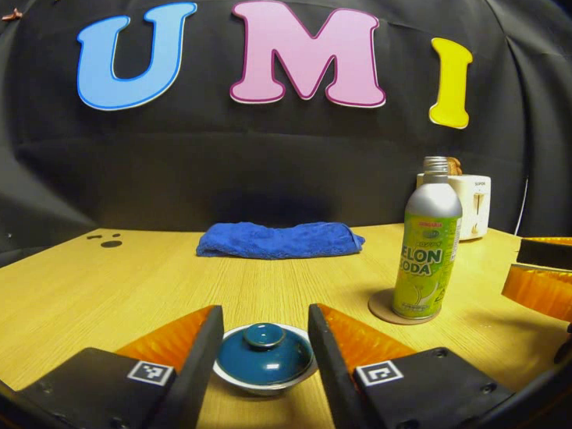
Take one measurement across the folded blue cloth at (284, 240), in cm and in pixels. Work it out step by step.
Physical span ≈ 31.0 cm
Edges: (200, 241), (363, 240)
Span in the image = √((363 − 200)² + (241 − 240)²) = 163 px
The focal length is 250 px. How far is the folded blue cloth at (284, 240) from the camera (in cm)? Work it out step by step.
Depth = focal length × physical span / span in the image = 250 × 31.0 / 163 = 47.5 cm
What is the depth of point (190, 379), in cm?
6.2
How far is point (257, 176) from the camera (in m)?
0.55
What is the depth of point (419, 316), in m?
0.19
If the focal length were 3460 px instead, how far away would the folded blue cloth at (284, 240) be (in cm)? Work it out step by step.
Depth = focal length × physical span / span in the image = 3460 × 31.0 / 163 = 658.0 cm
